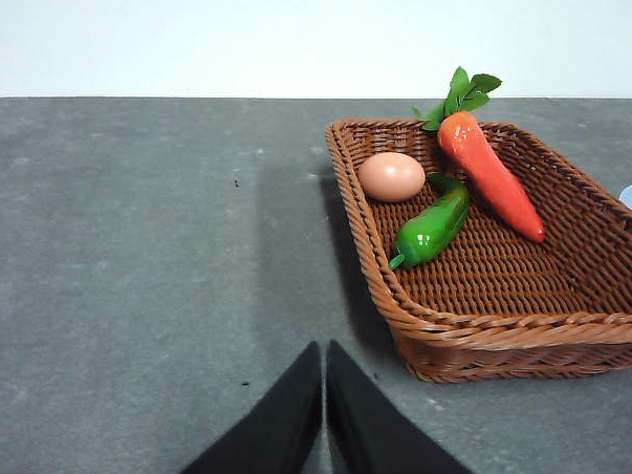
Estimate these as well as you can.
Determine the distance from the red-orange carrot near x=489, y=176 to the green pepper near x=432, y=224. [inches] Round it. 4
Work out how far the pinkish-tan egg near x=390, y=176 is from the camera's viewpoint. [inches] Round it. 16
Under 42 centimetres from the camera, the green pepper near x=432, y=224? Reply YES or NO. YES
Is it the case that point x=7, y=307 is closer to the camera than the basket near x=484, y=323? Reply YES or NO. NO
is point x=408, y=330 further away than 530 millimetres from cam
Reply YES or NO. NO
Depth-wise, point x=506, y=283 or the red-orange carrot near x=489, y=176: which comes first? point x=506, y=283
